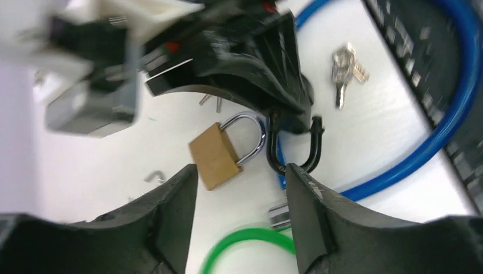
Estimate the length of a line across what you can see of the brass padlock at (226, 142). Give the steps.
True span ≈ 5.8 cm
Edge pixels: (215, 123), (240, 165)
Span in pixels = √((240 − 215)² + (165 − 123)²) = 49 px
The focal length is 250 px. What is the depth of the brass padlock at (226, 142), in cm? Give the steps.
Distance = focal length × true span / span in pixels = 250 × 5.8 / 49 = 29.6 cm
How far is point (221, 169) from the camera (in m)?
0.282
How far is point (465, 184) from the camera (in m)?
0.184
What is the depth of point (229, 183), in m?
0.293
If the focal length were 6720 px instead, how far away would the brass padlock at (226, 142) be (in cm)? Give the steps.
Distance = focal length × true span / span in pixels = 6720 × 5.8 / 49 = 795.4 cm
